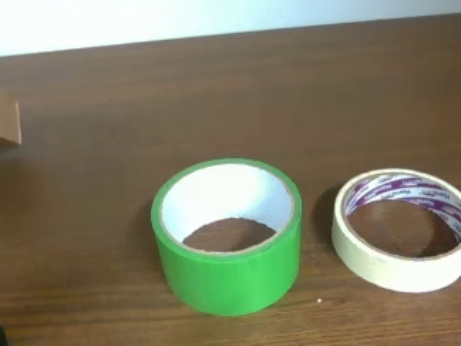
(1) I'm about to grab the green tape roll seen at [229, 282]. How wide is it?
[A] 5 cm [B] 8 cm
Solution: [B] 8 cm
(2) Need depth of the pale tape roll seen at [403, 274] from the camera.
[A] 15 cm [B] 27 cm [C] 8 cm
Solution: [B] 27 cm
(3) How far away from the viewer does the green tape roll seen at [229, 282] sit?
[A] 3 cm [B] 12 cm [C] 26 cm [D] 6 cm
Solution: [C] 26 cm
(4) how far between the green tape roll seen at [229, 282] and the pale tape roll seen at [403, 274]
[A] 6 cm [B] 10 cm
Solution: [B] 10 cm
